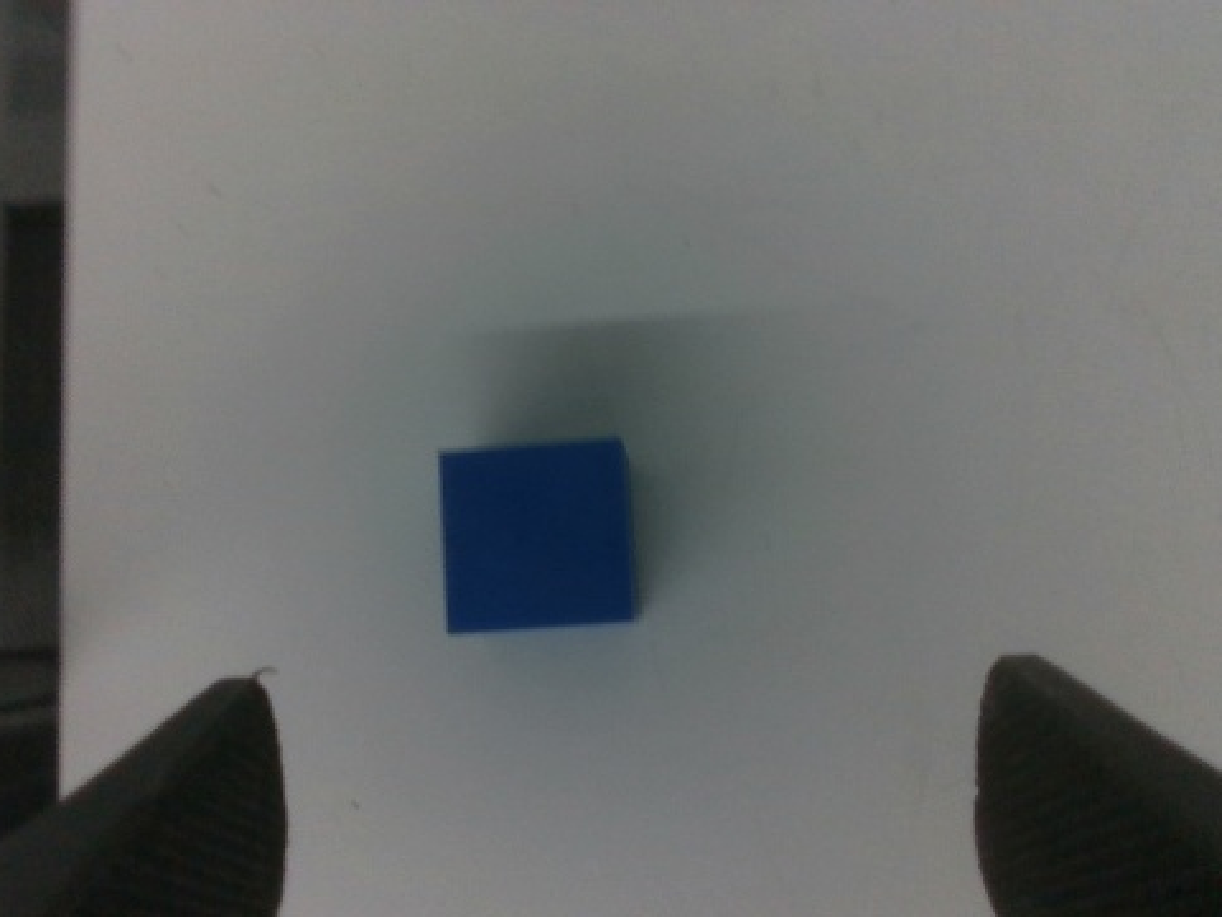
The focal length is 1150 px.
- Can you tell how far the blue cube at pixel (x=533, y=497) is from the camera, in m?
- The depth is 0.295 m.
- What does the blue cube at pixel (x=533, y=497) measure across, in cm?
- I'd say 4.8 cm.
